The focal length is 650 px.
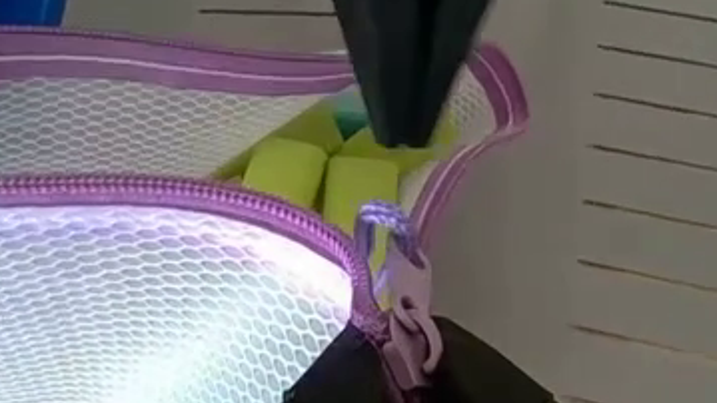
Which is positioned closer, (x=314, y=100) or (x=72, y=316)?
(x=72, y=316)

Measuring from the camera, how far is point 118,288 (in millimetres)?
119

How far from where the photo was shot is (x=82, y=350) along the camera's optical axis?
0.13 metres

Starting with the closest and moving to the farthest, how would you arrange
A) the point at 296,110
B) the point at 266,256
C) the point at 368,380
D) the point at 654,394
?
1. the point at 368,380
2. the point at 266,256
3. the point at 296,110
4. the point at 654,394

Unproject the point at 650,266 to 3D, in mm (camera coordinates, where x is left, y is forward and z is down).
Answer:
(-136, 307, 31)

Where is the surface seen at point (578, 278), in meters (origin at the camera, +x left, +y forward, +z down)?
(-0.102, 0.303, 0.036)

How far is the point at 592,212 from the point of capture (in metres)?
0.32

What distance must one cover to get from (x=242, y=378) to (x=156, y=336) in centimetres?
1.9

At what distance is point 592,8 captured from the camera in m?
0.38

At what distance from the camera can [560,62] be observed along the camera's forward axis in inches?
14.19

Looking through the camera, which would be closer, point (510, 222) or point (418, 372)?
point (418, 372)

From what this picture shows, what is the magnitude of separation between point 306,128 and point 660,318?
198mm

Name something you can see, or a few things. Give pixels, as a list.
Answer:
- white mesh bag (64, 294)

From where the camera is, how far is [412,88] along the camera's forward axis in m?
0.14

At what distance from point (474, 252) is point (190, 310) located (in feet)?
0.68

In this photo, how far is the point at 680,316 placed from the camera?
296mm

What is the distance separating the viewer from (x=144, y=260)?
0.12 m

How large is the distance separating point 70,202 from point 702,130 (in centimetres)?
32.7
